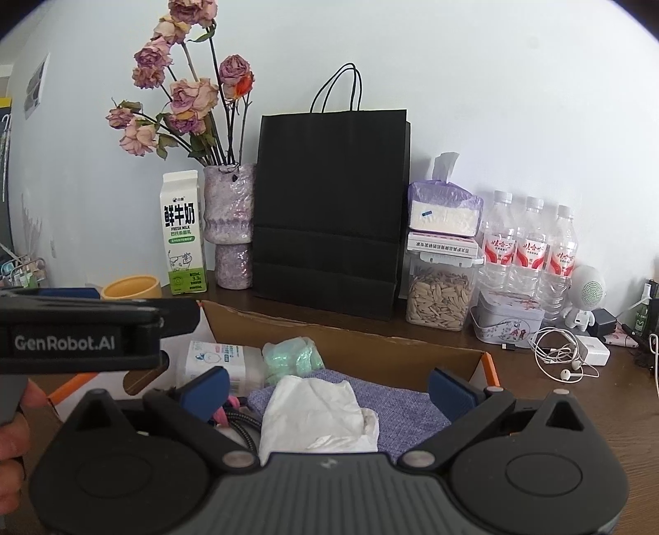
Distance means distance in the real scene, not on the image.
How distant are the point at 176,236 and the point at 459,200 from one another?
18.68 inches

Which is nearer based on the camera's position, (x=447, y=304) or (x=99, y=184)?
(x=447, y=304)

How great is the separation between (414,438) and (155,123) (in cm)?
64.4

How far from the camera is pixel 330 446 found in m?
0.161

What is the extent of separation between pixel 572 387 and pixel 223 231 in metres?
0.614

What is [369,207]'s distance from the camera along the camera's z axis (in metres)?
0.436

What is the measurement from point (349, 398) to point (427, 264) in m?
0.273

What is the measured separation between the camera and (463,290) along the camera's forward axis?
0.425 meters

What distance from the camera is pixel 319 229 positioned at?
479 millimetres

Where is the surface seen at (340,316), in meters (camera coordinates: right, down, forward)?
(0.017, 0.031, 0.499)

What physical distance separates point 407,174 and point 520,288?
0.271 meters

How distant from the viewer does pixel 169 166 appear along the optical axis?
0.660 m

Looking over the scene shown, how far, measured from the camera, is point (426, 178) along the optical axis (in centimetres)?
49.1

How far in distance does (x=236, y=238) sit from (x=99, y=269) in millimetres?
809

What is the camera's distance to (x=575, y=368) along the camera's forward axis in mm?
332

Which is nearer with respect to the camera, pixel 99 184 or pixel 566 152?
pixel 566 152

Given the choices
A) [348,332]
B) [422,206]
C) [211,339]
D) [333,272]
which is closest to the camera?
[348,332]

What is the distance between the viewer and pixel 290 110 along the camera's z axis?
1.707 ft

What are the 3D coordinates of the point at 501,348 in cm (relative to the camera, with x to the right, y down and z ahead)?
(25.4, 7.7, 40.2)

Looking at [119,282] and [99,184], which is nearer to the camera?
[119,282]

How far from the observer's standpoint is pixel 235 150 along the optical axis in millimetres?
547

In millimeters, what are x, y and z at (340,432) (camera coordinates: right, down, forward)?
(6, 83, 174)

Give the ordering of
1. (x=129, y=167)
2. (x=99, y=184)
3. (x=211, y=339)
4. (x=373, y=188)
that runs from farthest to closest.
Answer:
(x=99, y=184) → (x=129, y=167) → (x=373, y=188) → (x=211, y=339)
